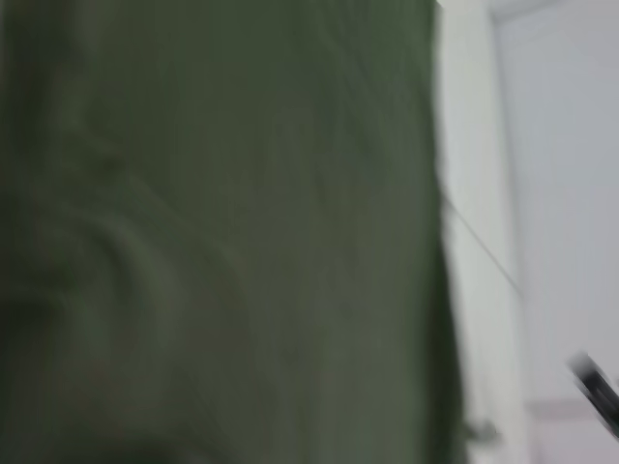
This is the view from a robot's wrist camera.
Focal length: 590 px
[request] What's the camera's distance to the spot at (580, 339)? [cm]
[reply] 86.0 centimetres
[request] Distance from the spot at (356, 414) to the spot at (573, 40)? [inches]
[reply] 35.0 inches
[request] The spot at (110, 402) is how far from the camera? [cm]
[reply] 20.3 centimetres
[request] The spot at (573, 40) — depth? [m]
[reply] 1.019 metres
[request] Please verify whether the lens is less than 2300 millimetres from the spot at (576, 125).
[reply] Yes
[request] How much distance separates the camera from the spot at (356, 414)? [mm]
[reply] 383 millimetres
